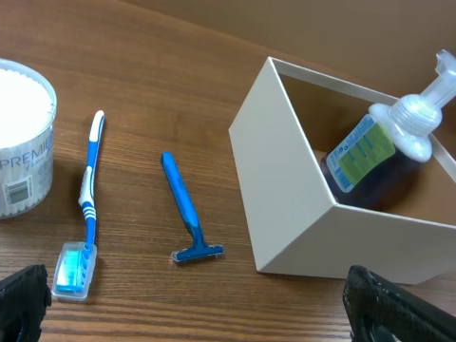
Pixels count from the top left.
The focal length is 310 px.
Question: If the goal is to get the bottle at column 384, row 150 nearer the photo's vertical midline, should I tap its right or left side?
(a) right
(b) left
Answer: (a) right

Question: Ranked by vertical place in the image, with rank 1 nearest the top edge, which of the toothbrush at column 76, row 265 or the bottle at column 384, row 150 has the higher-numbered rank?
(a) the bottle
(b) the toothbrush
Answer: (b) the toothbrush

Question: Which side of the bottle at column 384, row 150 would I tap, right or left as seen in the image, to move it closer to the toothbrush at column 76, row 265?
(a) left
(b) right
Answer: (b) right

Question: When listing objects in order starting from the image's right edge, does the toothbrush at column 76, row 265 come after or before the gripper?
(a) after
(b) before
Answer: (a) after

